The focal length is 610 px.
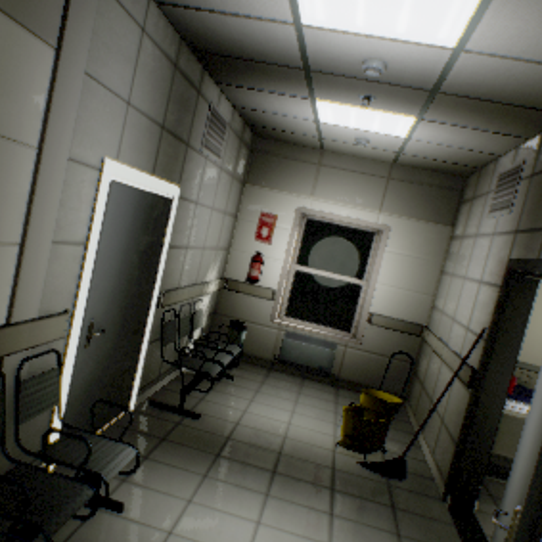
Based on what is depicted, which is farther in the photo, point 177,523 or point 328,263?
point 328,263

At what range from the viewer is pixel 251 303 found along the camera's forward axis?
362 inches

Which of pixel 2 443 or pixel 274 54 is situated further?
pixel 274 54

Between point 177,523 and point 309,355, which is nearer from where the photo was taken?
point 177,523

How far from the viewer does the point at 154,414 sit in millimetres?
5840

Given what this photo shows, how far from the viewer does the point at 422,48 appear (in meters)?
4.05

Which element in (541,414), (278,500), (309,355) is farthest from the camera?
(309,355)

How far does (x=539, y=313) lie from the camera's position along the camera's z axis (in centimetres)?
876

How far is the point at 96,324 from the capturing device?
173 inches

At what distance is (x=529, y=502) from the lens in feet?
8.06

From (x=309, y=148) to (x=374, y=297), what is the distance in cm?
235

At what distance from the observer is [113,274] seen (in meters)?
4.53

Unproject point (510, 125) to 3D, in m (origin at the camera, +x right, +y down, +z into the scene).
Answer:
(2.00, -1.22, 5.50)

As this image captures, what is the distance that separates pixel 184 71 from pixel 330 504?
3714mm

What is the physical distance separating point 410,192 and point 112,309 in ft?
18.0

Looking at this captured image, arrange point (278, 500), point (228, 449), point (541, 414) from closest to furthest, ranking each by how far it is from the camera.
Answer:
1. point (541, 414)
2. point (278, 500)
3. point (228, 449)

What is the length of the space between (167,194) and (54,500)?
3.11 meters

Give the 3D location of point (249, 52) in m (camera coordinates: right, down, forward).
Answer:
(-0.19, -1.69, 4.87)

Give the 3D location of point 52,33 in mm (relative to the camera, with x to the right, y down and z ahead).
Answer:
(-1092, -1166, 2984)

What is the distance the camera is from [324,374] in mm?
8969

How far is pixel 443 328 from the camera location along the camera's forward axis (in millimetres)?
7657

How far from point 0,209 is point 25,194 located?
225 millimetres

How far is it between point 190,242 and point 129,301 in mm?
1789
